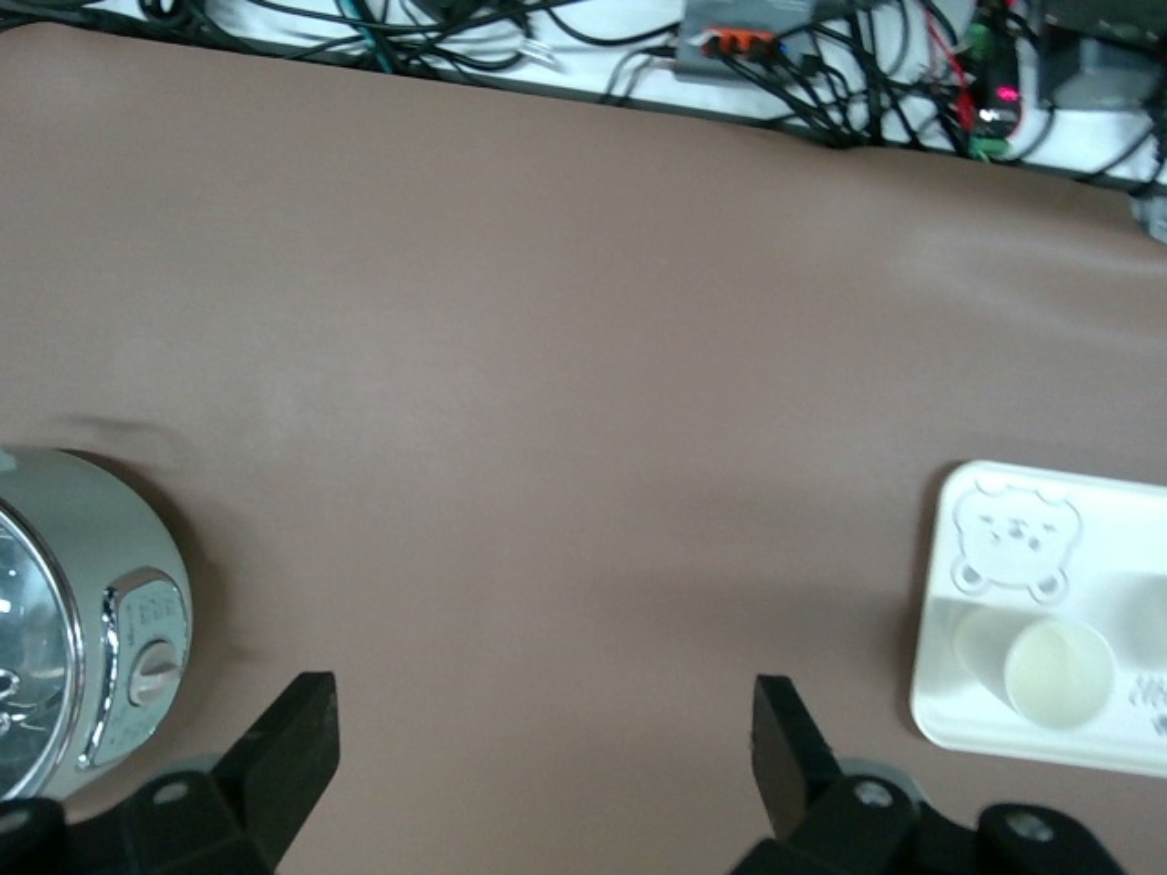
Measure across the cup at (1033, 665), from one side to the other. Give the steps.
Physical span ≈ 6.9 cm
Edge pixels: (1026, 718), (1040, 615)
Apparent span = √((1040 − 1026)² + (718 − 615)²) = 104 px
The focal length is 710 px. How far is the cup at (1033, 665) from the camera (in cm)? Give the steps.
Distance = focal length × physical span ÷ apparent span = 710 × 6.9 ÷ 104 = 47.1 cm
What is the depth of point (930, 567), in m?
0.546
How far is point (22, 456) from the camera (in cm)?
45.8
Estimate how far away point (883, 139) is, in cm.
55.4
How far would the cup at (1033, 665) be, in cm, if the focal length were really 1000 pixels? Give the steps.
Distance = focal length × physical span ÷ apparent span = 1000 × 6.9 ÷ 104 = 66.3 cm
